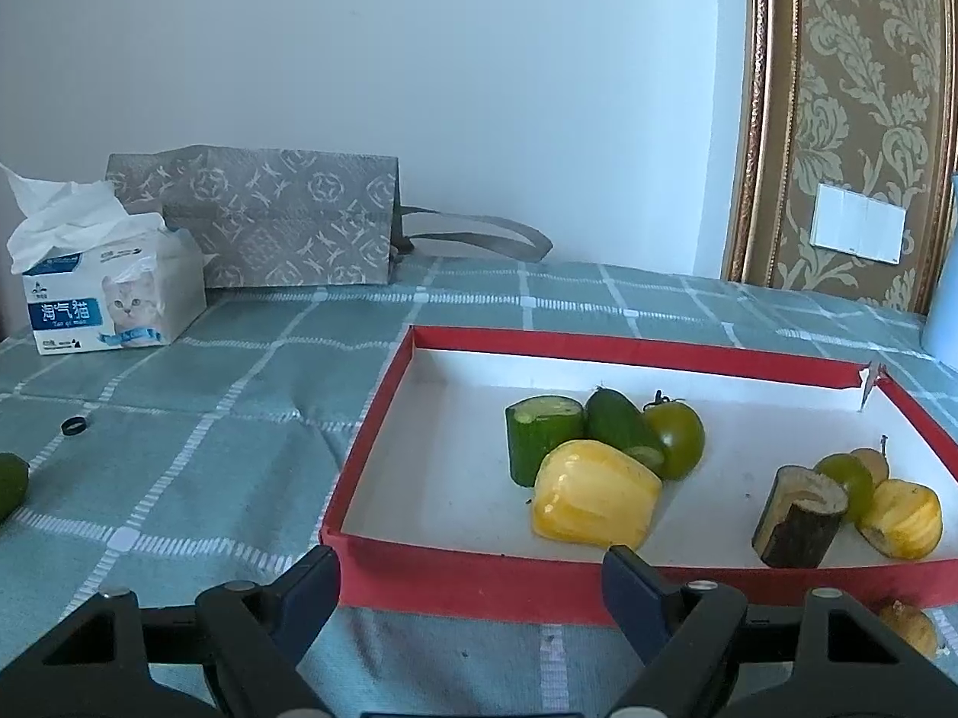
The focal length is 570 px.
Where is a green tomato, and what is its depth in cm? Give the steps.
Pixel: (678, 434)
Edges: (665, 398), (690, 471)
Span in pixels = √((690 - 665)² + (471 - 398)²) = 77 px
Actual span ≈ 3.6 cm
Depth = focal length · actual span / span in pixels = 570 · 3.6 / 77 = 26.6 cm
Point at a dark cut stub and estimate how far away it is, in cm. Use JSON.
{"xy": [802, 518], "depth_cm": 19.4}
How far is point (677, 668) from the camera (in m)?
0.071
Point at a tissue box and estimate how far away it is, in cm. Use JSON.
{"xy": [113, 301], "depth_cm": 35.2}
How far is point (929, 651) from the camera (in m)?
0.140
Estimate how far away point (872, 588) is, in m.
0.166
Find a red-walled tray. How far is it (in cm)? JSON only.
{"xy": [373, 438], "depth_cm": 24.7}
